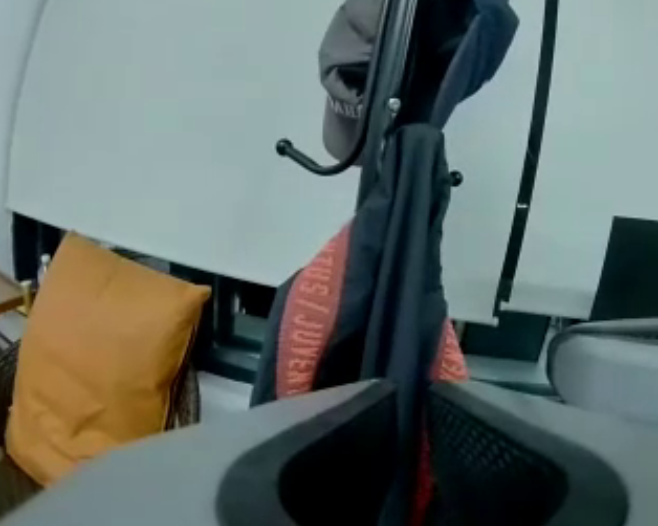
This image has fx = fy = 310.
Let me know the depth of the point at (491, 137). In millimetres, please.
593 mm.
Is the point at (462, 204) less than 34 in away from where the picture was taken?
Yes.
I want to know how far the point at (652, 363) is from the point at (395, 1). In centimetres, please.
36.4 cm.
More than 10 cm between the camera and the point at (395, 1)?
Yes.
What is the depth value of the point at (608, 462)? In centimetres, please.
4.4 cm.
